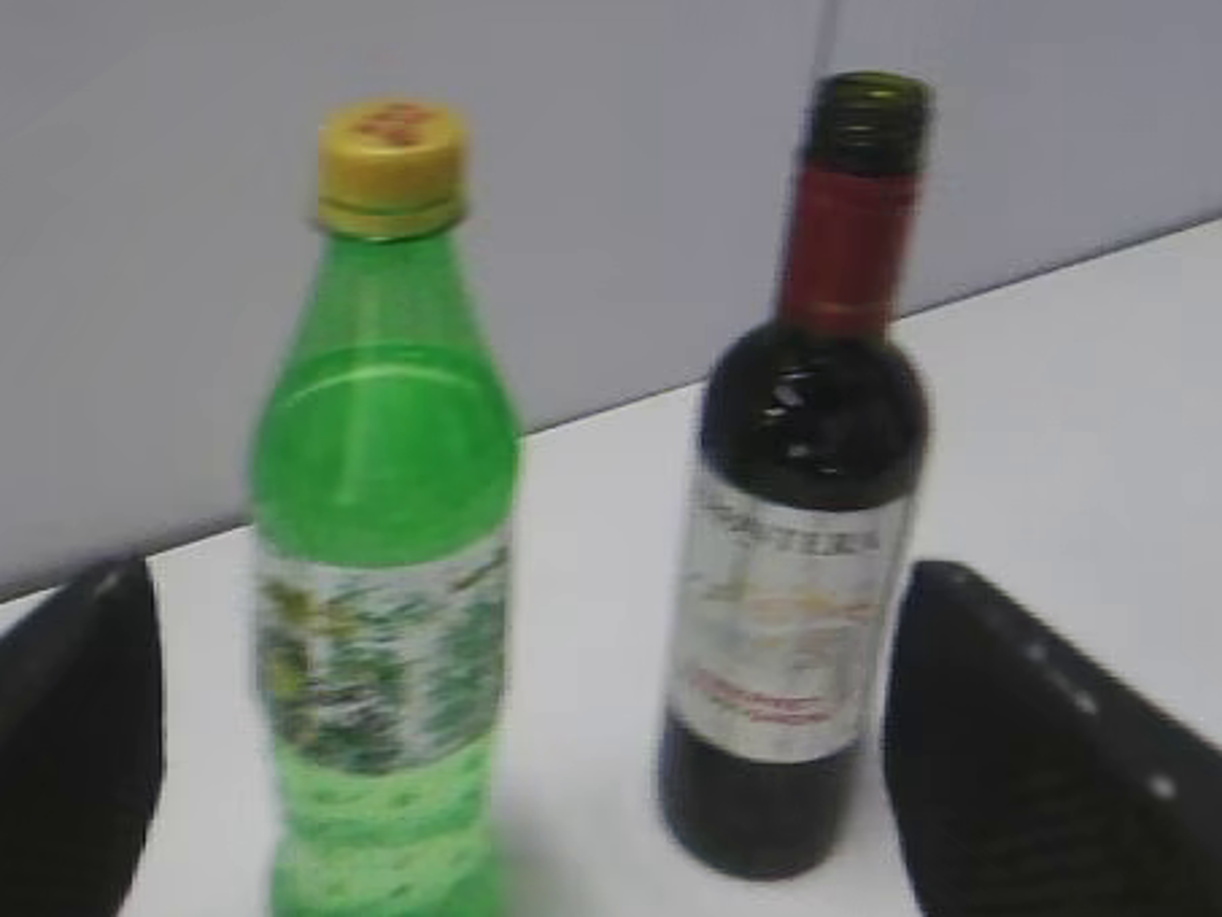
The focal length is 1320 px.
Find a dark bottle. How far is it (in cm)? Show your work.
Pixel: (810, 411)
Opposite edges: (698, 450), (909, 495)
Span in pixels = √((909 - 698)² + (495 - 450)²) = 216 px
Actual span ≈ 5.1 cm
Distance from the camera = focal length × actual span / span in pixels = 1320 × 5.1 / 216 = 31.2 cm
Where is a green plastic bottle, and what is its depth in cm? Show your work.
Pixel: (387, 432)
Opposite edges: (260, 546), (505, 546)
Span in pixels = 505 - 260 = 245 px
Actual span ≈ 5.1 cm
Distance from the camera = focal length × actual span / span in pixels = 1320 × 5.1 / 245 = 27.5 cm
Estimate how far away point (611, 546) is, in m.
0.499
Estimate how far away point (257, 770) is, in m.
0.404
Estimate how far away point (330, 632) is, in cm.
27.0
